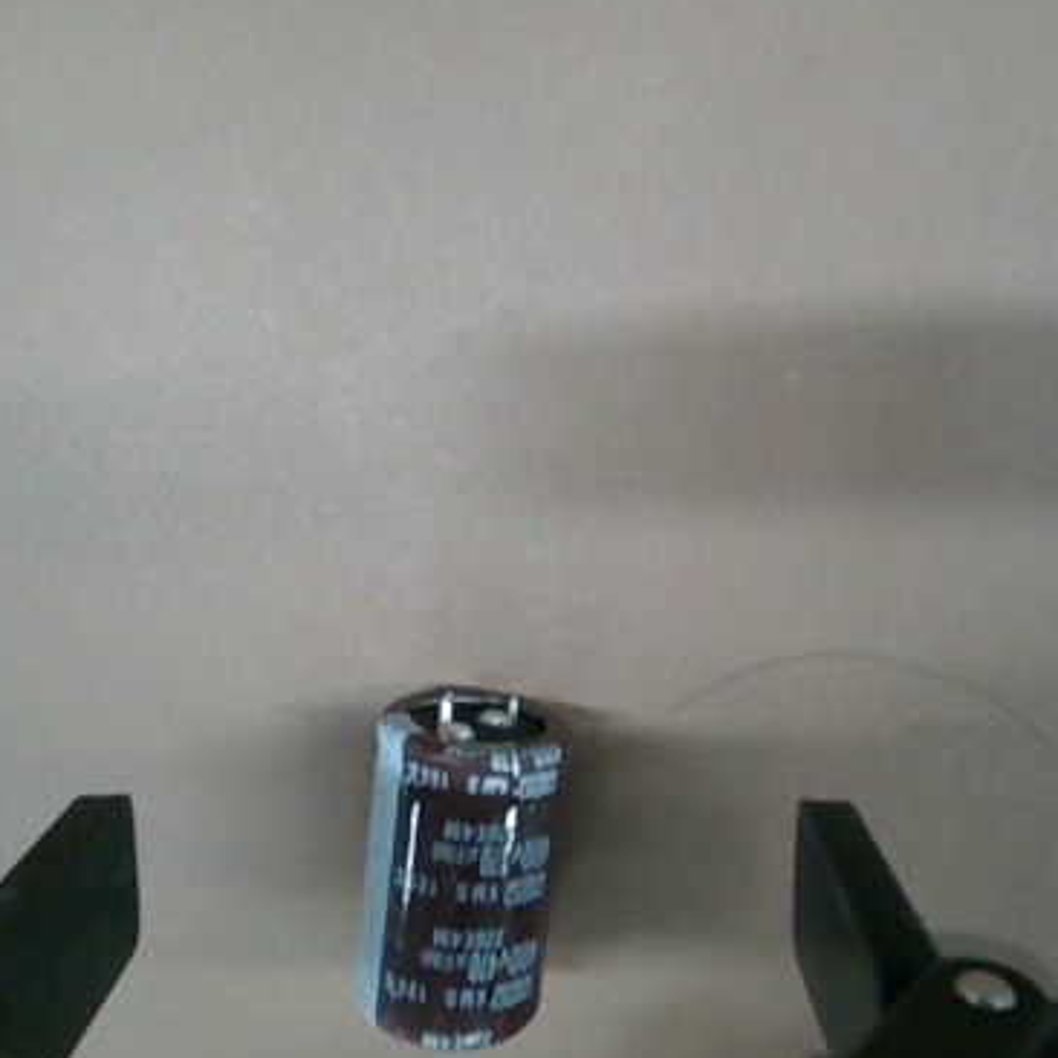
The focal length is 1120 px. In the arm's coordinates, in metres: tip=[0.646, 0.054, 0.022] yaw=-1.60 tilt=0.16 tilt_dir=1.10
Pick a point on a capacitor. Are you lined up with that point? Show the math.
Capacitor: pixel (461, 888)
Where the gripper would land: (465, 860)
Error right in the image ≈ 0.000 m
Error up in the image ≈ -0.003 m
Image right, in the arm's axes = (cos(yaw), sin(yaw)) = (cos(-1.60), sin(-1.60)) = (-0.029, -1.000)
Image up, in the arm's axes = (-sin(yaw), cos(yaw)) = (1.000, -0.029)
Move = error right × image right + error up × image up = 0.000 × (-0.029, -1.000) + (-0.003) × (1.000, -0.029) = (-0.003, 0.000) m
New position = tip + move = (0.646, 0.054) + (-0.003, 0.000) = (0.643, 0.054) m
Length of the move = √((-0.003)² + 0.000²) = 0.003 m
Lined up (within 0.02 m)? 0.003 < 0.02, so yes
